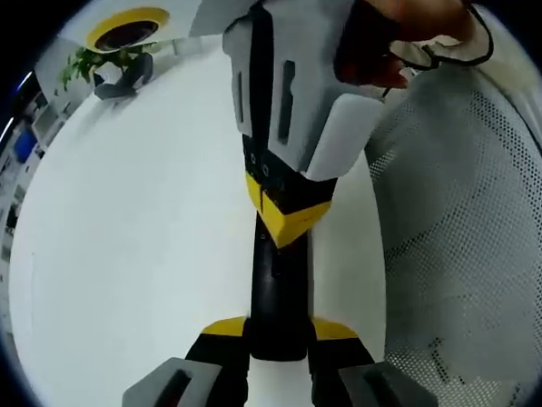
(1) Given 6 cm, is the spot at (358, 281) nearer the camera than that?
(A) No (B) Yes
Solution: (A) No
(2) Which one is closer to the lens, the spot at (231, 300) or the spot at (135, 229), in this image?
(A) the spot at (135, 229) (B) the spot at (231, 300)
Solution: (B) the spot at (231, 300)
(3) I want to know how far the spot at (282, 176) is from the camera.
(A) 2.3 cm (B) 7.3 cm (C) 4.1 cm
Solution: (B) 7.3 cm
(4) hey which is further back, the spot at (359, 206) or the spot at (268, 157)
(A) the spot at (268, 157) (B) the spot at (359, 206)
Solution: (B) the spot at (359, 206)
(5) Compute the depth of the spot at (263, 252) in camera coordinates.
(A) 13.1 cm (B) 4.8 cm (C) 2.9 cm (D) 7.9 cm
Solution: (A) 13.1 cm
